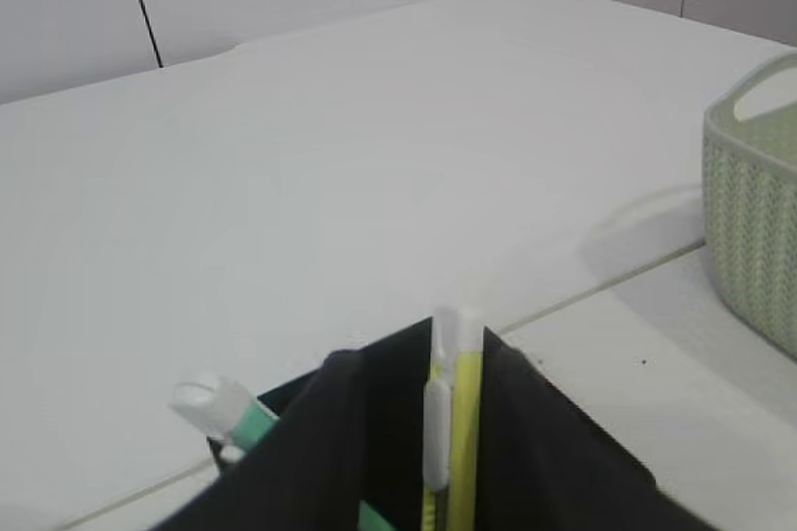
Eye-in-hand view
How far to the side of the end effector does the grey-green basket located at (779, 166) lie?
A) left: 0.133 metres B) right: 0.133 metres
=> B)
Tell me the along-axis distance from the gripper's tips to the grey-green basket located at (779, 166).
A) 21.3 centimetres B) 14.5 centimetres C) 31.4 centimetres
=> B)
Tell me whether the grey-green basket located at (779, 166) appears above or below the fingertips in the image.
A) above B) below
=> A)
